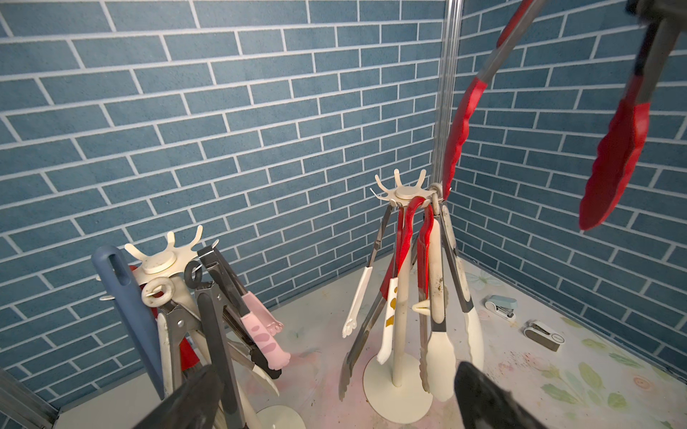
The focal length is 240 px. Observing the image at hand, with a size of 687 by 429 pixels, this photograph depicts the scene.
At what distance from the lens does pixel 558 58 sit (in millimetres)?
514

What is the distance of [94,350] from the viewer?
0.546m

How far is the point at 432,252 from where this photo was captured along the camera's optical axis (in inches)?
10.78

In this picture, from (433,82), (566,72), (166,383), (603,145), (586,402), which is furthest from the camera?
(433,82)

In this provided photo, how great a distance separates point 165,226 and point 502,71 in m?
0.879

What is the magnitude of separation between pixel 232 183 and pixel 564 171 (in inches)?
30.57

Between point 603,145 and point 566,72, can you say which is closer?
point 603,145

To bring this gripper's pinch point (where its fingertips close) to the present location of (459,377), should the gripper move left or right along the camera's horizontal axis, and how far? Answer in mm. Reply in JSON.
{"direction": "right", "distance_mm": 45}

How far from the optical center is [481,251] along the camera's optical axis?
0.821 m

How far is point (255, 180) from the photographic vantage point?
579 millimetres

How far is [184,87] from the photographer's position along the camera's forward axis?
0.451m

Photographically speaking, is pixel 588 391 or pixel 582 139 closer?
pixel 588 391

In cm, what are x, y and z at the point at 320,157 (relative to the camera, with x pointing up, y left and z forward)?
(17.9, 4.3, 64.0)

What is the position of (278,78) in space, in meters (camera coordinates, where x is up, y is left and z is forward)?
(0.308, 0.124, 0.522)

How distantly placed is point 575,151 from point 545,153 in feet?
0.181

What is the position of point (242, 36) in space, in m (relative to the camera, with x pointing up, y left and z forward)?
(0.349, 0.180, 0.463)

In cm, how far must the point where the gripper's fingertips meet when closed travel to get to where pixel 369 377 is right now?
49.0

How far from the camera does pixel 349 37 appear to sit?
560 millimetres

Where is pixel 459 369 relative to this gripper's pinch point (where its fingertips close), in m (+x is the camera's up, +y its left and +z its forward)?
(0.002, -0.045, -0.007)

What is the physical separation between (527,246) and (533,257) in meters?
0.032

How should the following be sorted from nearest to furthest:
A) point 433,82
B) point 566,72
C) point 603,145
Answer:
point 603,145, point 566,72, point 433,82

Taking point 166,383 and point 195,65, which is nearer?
point 166,383

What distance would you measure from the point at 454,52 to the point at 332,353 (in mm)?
837

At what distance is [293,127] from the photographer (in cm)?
57.6

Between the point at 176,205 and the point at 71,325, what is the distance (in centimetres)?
32.3

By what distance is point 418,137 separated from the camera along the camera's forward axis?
2.566 ft

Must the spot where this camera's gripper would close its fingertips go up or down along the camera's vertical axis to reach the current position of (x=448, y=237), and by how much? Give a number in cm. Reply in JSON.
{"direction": "up", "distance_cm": 4.2}
